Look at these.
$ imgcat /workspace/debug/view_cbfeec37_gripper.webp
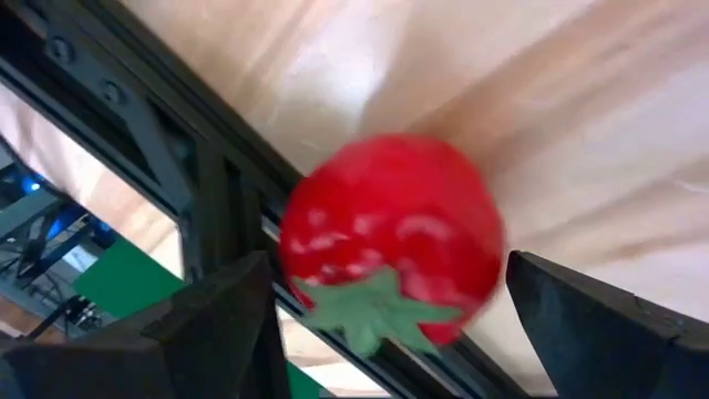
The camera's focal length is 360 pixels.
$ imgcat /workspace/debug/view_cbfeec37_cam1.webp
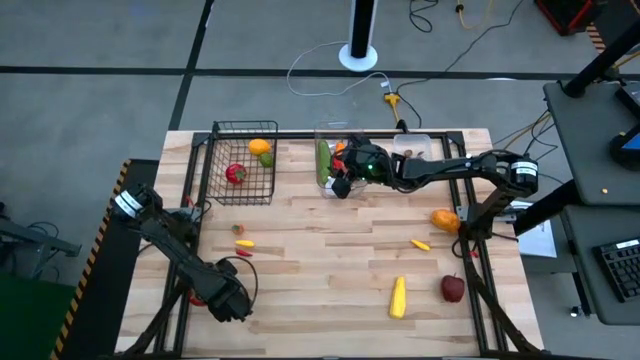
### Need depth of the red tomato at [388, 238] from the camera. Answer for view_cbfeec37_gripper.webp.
Roughly 88 millimeters.

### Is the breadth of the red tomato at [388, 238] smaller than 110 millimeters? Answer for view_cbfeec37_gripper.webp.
Yes.

